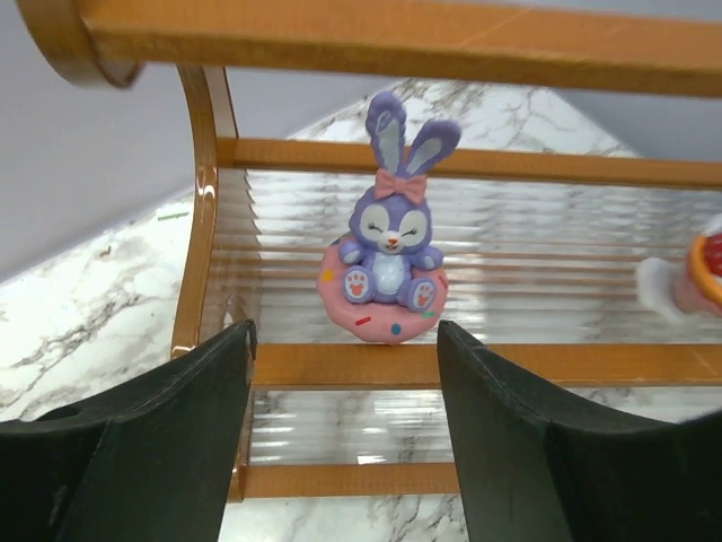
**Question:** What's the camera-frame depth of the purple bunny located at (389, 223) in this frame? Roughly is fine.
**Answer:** Somewhere near 0.19 m.

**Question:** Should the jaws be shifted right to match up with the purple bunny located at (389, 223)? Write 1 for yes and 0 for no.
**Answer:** 1

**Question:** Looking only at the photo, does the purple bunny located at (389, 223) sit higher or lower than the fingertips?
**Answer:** In the photo, the purple bunny located at (389, 223) appears higher than the fingertips.

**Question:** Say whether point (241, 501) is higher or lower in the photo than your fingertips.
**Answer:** In the photo, point (241, 501) appears lower than the fingertips.

